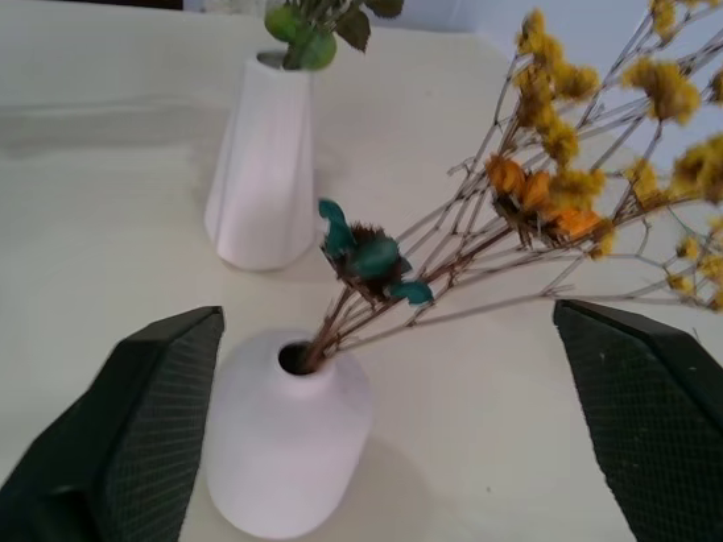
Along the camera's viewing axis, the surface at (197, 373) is 9 centimetres out.
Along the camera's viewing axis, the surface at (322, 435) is 21 centimetres out.
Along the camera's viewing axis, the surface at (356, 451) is 22 centimetres out.
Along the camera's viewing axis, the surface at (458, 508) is 28 centimetres out.
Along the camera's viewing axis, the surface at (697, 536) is 7 centimetres out.
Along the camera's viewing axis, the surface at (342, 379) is 22 centimetres out.
